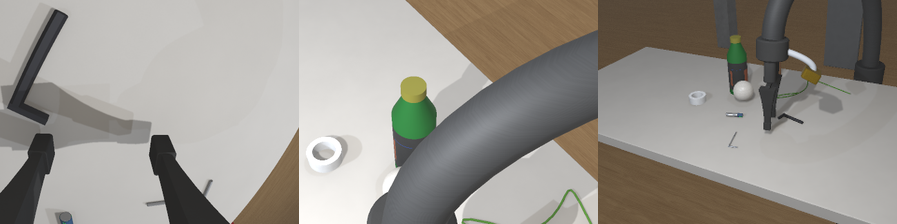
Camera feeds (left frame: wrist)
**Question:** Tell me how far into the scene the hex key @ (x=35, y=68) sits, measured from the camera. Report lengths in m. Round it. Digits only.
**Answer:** 0.11

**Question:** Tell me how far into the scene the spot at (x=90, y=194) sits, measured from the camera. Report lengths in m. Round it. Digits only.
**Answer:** 0.17

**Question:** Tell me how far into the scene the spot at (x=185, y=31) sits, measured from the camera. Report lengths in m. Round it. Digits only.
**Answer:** 0.13

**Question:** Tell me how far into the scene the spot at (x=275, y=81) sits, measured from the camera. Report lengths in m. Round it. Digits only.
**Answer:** 0.17

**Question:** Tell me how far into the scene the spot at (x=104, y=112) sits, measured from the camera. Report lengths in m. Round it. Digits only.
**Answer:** 0.14

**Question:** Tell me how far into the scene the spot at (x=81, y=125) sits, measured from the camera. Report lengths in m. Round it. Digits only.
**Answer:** 0.14

